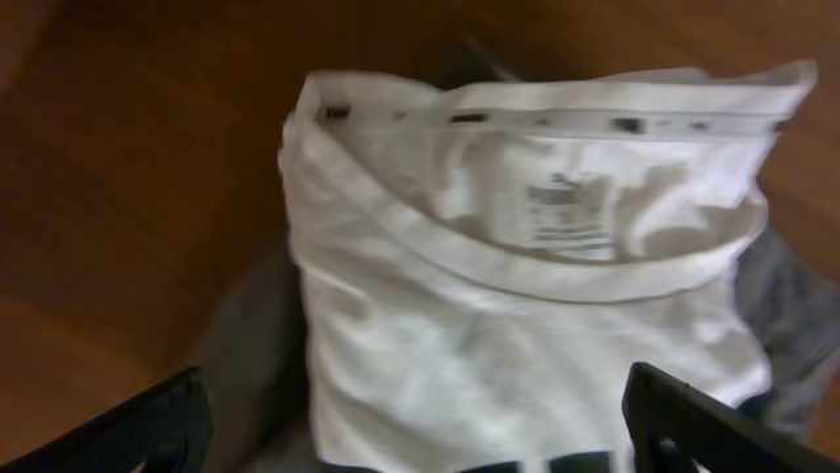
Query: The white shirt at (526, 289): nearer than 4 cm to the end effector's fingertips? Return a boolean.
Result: false
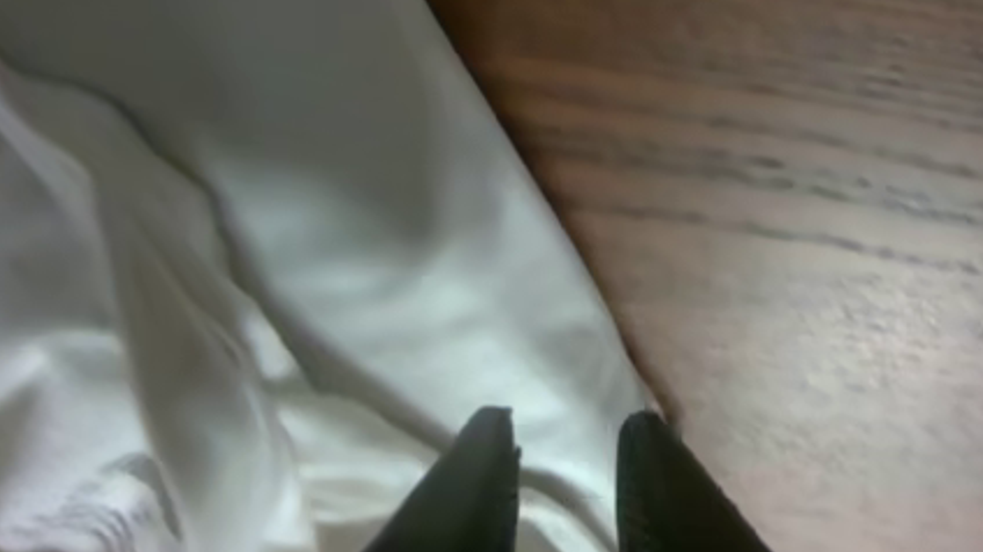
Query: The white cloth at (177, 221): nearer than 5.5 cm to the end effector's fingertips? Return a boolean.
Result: false
